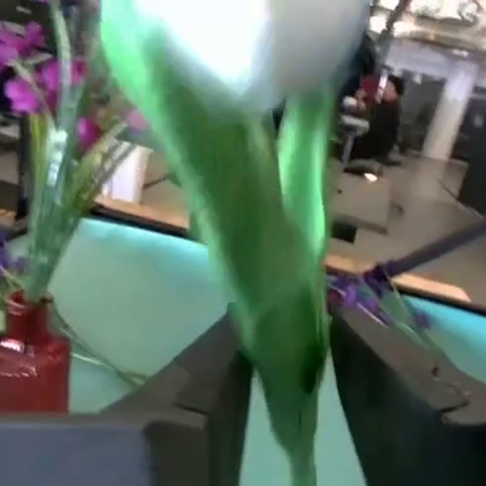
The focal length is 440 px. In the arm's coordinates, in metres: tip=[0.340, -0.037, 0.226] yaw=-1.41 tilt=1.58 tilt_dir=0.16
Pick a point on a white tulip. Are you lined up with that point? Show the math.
White tulip: pixel (261, 49)
Where the gripper would land if it went straight down: (295, 323)
Error right in the picture: about -0.024 m
Error up in the picture: about -0.020 m (measured in the arm's xy plane; from this camera angle, the point appears above the landing spot)
Picture right, in the arm's axes = (cos(yaw), sin(yaw)) = (cos(-1.41), sin(-1.41)) = (0.160, -0.987)
Picture up, in the arm's axes = (-sin(yaw), cos(yaw)) = (0.987, 0.160)
Move = error right * picture right + error up * picture up = -0.024 * (0.160, -0.987) + (-0.020) * (0.987, 0.160) = (-0.024, 0.020) m
Goal = tip + move = (0.340, -0.037) + (-0.024, 0.020) = (0.316, -0.017) m
Length of the move = sqrt((-0.024)^2 + 0.020^2) = 0.031 m
Lined up (within 0.02 m)? 0.031 >= 0.02, so no
